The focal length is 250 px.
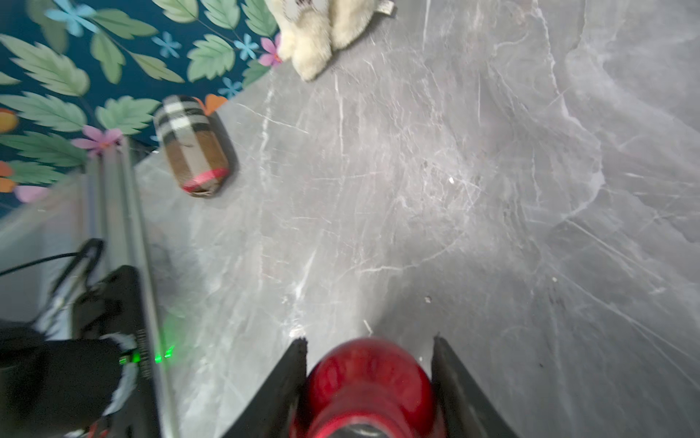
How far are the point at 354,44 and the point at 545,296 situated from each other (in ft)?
1.12

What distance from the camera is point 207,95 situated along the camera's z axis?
0.40m

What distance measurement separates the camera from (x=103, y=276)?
27.2cm

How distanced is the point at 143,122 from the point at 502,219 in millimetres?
501

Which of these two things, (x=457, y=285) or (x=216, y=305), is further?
(x=216, y=305)

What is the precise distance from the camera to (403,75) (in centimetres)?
29.0

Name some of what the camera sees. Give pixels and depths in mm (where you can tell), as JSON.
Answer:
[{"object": "plaid roll", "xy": [191, 146], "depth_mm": 277}, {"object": "shiny red spray bottle", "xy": [369, 382]}]

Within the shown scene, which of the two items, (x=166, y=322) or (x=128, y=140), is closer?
(x=166, y=322)

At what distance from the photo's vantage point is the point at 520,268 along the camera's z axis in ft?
0.62

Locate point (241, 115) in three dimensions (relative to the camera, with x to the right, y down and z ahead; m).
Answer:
(-0.160, -0.122, 0.326)

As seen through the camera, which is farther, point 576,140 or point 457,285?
point 576,140

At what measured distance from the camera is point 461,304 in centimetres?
18.7

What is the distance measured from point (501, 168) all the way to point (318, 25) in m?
0.26

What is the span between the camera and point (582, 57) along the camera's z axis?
248mm

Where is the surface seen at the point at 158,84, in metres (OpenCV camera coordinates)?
(-0.296, -0.176, 0.357)

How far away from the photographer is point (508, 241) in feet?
0.65

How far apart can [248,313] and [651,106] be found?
15.52 inches

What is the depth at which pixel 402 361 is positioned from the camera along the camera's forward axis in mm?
78
